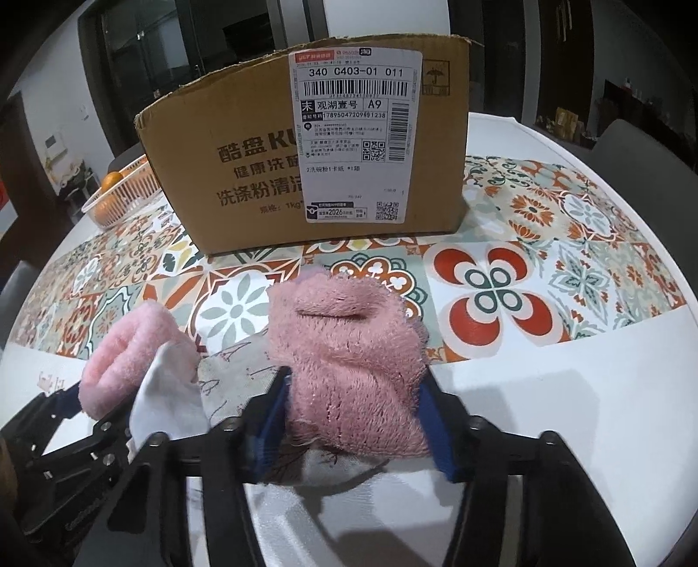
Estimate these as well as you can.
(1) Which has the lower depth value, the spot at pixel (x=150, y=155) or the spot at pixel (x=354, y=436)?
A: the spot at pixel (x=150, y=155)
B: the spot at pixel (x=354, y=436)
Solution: B
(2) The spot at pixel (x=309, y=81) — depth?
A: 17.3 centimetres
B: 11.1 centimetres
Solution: B
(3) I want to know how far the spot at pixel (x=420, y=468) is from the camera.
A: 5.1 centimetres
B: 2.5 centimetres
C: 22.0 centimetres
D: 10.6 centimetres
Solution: D
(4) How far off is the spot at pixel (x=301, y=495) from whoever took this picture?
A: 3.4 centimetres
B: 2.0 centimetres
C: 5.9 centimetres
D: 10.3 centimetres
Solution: D
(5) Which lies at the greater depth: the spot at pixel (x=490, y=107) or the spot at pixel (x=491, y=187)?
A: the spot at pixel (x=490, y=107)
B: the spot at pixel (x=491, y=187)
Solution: A
